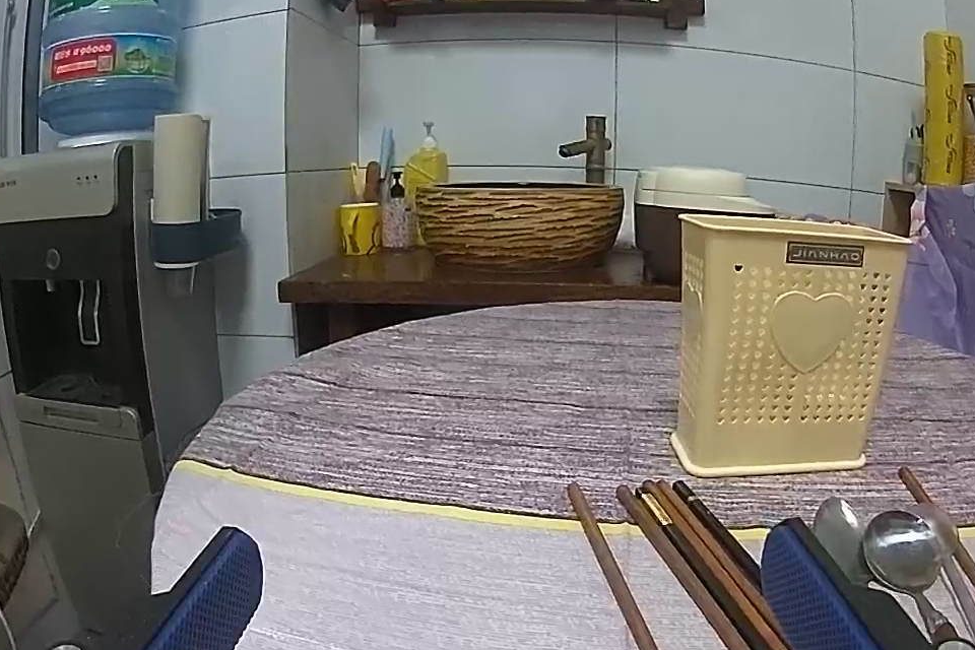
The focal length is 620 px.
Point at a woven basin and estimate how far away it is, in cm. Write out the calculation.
Position in the image: (518, 225)
Edge pixels: (519, 183), (519, 267)
Size in pixels = 267 − 183 = 84 px
Physical size ≈ 13.9 cm
Depth = focal length × physical size / size in pixels = 620 × 13.9 / 84 = 102.6 cm
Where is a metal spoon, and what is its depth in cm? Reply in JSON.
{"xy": [902, 550], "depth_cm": 25.3}
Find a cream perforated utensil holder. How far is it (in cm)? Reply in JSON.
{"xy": [789, 308], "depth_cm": 33.5}
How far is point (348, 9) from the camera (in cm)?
120.8
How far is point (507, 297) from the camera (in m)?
0.97
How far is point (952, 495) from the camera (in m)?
0.32
